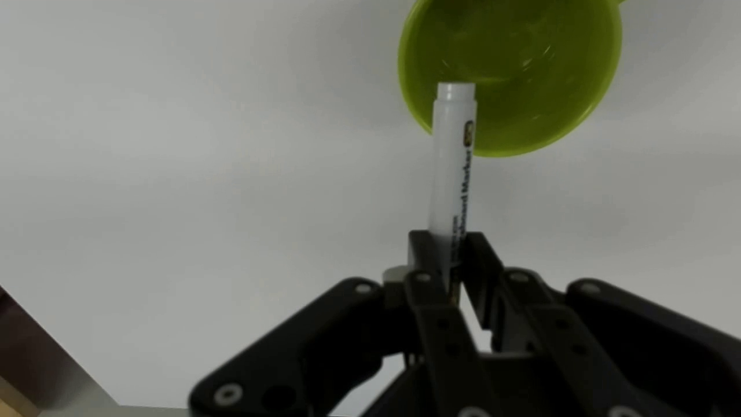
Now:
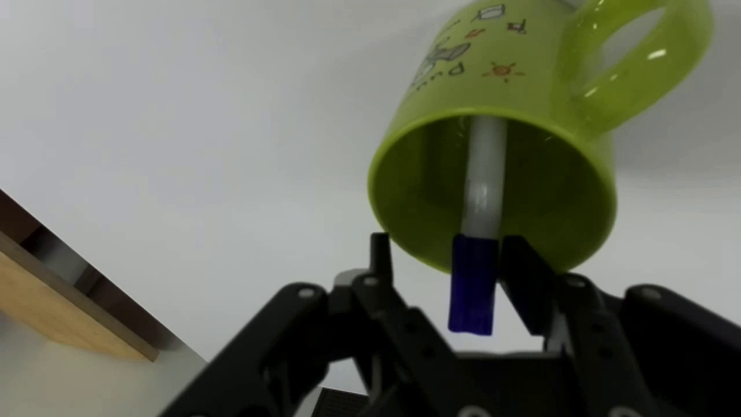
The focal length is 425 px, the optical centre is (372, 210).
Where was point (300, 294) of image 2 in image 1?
on the gripper
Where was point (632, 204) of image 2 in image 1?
[575, 144]
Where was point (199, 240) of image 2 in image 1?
[139, 219]
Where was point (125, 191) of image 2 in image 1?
[61, 158]
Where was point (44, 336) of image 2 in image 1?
out of view
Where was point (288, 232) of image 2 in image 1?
[246, 199]
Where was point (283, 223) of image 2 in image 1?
[243, 187]
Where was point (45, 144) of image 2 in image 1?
out of view
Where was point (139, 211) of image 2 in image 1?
[72, 184]
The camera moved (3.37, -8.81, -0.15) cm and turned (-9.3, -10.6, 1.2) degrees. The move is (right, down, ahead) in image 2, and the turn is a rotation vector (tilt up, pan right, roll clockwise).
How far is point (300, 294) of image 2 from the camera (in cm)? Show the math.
Match in image 1: it moves with the camera, so can't triangulate
Depth ≈ 11.6 cm
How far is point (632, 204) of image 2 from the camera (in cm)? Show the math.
Match in image 1: (575, 144)
Lens distortion: small
With the camera's turn undone = (575, 144) rotated by (9.3, 10.6, -1.2) degrees = (692, 52)
Shift in y = 52 - 204 = -152 px
Pixels from centre = 52 - 210 = -158 px
Depth = (focal length * move down - pixels from centre * move ahead) / shift = (425 * (-8.81) - (-158) * (-0.15)) / (-152) = (-3744.25 - 23.7) / (-152) = -3767.95 / (-152) = 24.8 cm
